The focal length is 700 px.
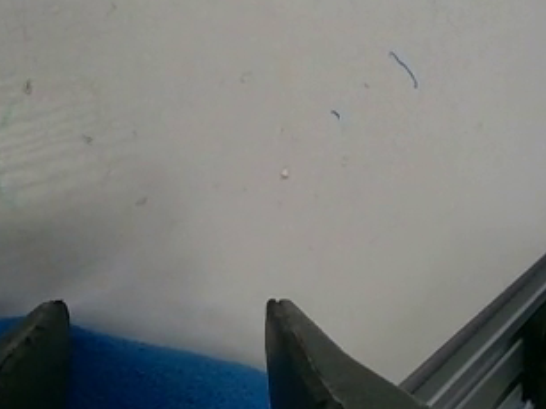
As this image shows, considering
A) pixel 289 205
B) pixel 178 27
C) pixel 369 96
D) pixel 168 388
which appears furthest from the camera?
pixel 369 96

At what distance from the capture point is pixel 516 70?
0.341m

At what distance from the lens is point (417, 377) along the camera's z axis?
12.46 inches

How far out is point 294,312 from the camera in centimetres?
13.6

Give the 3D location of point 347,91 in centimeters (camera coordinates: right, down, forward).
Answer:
(2.5, -3.8, 23.9)

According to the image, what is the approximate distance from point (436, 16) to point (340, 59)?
0.064m

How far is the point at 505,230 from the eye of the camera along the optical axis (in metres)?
0.363

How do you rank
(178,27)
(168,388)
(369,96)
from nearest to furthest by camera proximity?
(168,388) < (178,27) < (369,96)

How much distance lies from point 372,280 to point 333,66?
3.43 inches

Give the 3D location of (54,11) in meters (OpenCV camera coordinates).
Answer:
(-0.049, -0.043, 0.149)

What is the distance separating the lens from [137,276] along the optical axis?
18.1 cm

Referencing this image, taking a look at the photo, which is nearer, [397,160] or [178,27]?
[178,27]

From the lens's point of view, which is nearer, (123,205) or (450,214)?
(123,205)

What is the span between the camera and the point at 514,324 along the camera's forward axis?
0.388 meters

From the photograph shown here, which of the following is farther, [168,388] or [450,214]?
[450,214]

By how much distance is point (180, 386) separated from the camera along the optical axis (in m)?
0.156

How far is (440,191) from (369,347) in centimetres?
7.4

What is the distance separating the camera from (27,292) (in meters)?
0.156

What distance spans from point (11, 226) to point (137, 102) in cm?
4.5

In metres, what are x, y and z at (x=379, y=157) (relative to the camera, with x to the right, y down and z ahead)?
(0.039, -0.018, 0.262)

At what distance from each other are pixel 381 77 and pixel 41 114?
13.8 cm

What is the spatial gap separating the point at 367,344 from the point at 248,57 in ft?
0.435

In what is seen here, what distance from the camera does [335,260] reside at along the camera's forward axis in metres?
0.250
